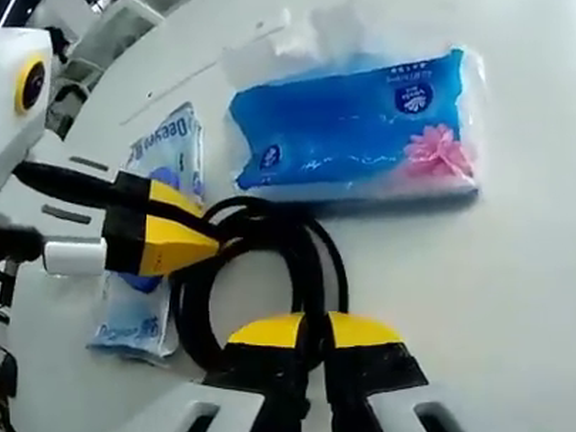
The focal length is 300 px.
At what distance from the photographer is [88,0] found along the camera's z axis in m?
2.72

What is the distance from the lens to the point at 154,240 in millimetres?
139

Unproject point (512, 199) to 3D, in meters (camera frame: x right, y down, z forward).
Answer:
(0.118, -0.005, 0.127)

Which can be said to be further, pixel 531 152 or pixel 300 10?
pixel 300 10

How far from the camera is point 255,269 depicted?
18.7 cm

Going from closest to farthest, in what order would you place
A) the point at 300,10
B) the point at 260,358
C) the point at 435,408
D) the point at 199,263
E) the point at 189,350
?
the point at 435,408 < the point at 260,358 < the point at 189,350 < the point at 199,263 < the point at 300,10

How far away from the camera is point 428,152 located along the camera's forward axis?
0.437ft

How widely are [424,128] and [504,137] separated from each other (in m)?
0.06

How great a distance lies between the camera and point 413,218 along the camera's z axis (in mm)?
152

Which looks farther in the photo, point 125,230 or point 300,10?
point 300,10

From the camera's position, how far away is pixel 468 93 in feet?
0.54

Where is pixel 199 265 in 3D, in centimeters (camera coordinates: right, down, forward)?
(-6.0, 3.4, 19.6)

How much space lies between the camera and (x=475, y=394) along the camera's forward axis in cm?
10.0

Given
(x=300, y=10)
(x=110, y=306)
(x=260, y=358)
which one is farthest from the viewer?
(x=300, y=10)

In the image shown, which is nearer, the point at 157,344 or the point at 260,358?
the point at 260,358

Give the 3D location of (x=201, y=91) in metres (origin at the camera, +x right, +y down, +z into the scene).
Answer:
(-0.109, -0.150, 0.336)

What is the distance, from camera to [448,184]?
0.438 feet

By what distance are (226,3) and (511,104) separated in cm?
59.4

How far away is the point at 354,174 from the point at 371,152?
1.4 centimetres

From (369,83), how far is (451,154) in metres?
0.06

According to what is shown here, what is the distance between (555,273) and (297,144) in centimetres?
15.5

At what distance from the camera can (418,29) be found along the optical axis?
0.694ft

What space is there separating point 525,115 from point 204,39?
1.614 feet
